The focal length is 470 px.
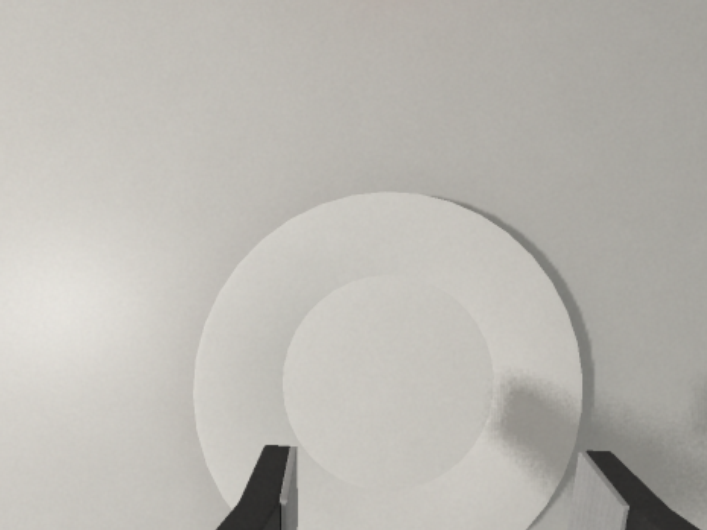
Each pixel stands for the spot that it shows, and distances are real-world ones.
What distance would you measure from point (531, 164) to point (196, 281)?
18.8 cm

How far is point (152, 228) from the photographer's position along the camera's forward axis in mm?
240

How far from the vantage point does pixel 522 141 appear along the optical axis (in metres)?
0.257

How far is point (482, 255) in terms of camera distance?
0.239 metres

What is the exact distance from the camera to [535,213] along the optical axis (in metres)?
0.255

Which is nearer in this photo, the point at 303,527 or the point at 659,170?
the point at 303,527

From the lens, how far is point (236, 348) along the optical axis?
0.746 ft

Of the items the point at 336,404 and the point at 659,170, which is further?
the point at 659,170

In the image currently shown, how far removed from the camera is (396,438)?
238 millimetres

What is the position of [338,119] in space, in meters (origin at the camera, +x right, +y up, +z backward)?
(-0.008, 0.077, -0.250)

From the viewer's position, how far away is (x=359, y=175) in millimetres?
249

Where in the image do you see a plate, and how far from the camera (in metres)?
(393, 377), 0.240 metres

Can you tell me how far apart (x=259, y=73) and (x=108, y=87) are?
77 mm

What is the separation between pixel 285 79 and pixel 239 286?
112mm

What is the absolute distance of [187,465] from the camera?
0.234m

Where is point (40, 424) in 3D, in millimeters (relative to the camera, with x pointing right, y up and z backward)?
(-154, -78, -230)

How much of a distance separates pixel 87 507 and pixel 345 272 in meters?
0.171
